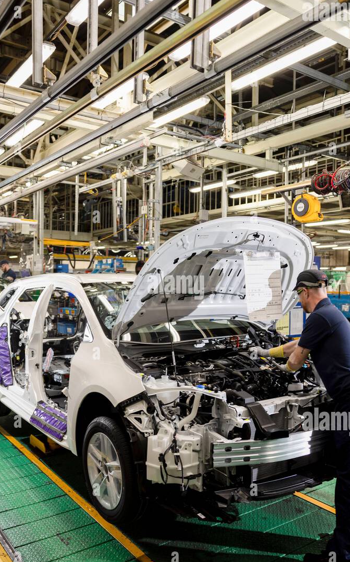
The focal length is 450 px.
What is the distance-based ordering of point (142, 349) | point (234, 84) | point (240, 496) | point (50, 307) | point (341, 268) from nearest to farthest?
1. point (240, 496)
2. point (142, 349)
3. point (234, 84)
4. point (50, 307)
5. point (341, 268)

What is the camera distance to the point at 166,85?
5545mm

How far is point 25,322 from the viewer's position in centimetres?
569

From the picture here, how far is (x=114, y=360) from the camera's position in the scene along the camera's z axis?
298 cm

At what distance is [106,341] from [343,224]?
13138mm

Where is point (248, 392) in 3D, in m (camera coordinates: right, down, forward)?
(0.49, 0.75, 3.00)

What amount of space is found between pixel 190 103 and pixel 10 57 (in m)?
4.80

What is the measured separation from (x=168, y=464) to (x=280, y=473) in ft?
2.36

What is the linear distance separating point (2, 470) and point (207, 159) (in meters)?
7.18

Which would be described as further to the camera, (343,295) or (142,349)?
(343,295)

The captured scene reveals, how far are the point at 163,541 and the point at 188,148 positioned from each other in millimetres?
5956

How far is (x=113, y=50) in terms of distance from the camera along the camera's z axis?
10.5ft

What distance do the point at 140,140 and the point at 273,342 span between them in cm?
359

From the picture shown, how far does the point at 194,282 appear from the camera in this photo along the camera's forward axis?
356cm

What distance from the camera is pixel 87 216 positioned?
22873 millimetres

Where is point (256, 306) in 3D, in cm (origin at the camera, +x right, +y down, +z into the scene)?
(66, 21, 366)

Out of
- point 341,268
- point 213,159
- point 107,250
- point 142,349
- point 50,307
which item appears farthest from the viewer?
point 341,268

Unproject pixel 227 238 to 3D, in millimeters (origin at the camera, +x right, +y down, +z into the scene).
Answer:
(360, -288, 3134)

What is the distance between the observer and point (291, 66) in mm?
5988

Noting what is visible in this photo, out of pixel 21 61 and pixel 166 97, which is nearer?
pixel 166 97

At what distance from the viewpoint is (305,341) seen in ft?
9.18

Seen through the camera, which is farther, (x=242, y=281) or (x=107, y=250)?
(x=107, y=250)

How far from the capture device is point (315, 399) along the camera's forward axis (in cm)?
308
